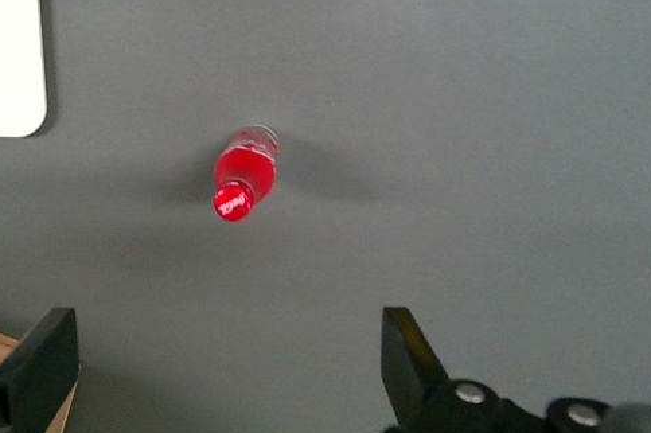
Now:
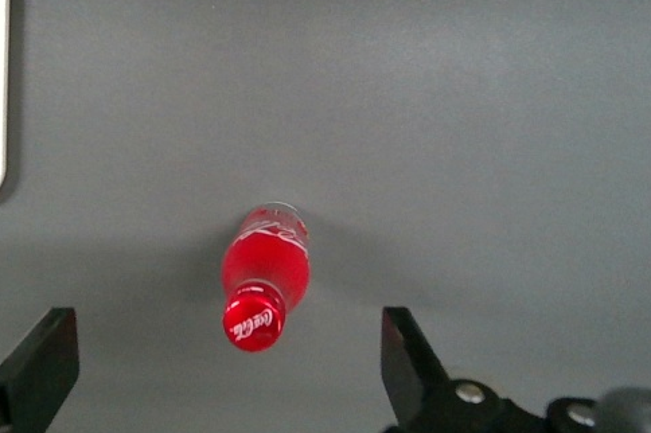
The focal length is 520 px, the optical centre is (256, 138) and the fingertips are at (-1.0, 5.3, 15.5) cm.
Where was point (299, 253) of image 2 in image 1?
[266, 161]
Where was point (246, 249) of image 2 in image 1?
[229, 159]
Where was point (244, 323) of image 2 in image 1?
[226, 203]
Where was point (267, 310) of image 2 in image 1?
[241, 196]
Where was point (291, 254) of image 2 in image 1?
[260, 162]
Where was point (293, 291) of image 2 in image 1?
[262, 185]
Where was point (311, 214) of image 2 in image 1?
[282, 133]
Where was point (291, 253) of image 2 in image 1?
[260, 161]
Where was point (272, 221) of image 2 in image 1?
[249, 139]
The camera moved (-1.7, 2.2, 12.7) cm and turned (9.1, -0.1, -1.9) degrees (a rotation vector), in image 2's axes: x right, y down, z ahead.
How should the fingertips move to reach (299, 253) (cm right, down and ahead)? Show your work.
Same point in image 1: (266, 161)
Lens distortion: small
Corrected for the turn = (266, 161) rotated by (-9.1, 0.1, 1.9) degrees = (265, 245)
Shift in x = 265 - 299 = -34 px
Pixels from centre = 265 - 256 = 9 px
Depth = (focal length * move right - pixels from centre * move ahead) / shift = (520 * (-1.7) - 9 * 12.7) / (-34) = (-884 - 114.3) / (-34) = -998.3 / (-34) = 29.4 cm
Right of the camera = (x - centre x) * depth / focal length = (299 - 256) * 29.4 / 520 = 2.4 cm
Down from the camera = (y - centre y) * depth / focal length = (253 - 138) * 29.4 / 520 = 6.5 cm
Offset = (right, down, depth) - fingertips = (2.4, 6.5, 29.4) - (-1.0, 5.3, 15.5) = (3.4, 1.2, 13.9) cm
Is that point where the fingertips would close? no
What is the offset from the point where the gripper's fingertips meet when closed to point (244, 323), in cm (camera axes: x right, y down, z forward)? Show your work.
Same point in image 1: (226, 203)
Lens distortion: small
Corrected for the turn = (226, 203) rotated by (-9.1, 0.1, 1.9) degrees = (222, 288)
Shift in y = 288 - 323 = -35 px
Pixels from centre = 288 - 138 = 150 px
Depth = (focal length * move down - pixels from centre * move ahead) / shift = (520 * 2.2 - 150 * 12.7) / (-35) = (1144 - 1905) / (-35) = -761 / (-35) = 21.7 cm
Right of the camera = (x - centre x) * depth / focal length = (244 - 256) * 21.7 / 520 = -0.5 cm
Down from the camera = (y - centre y) * depth / focal length = (323 - 138) * 21.7 / 520 = 7.7 cm
Offset = (right, down, depth) - fingertips = (-0.5, 7.7, 21.7) - (-1.0, 5.3, 15.5) = (0.5, 2.4, 6.2) cm
Is that point where the fingertips would close? no
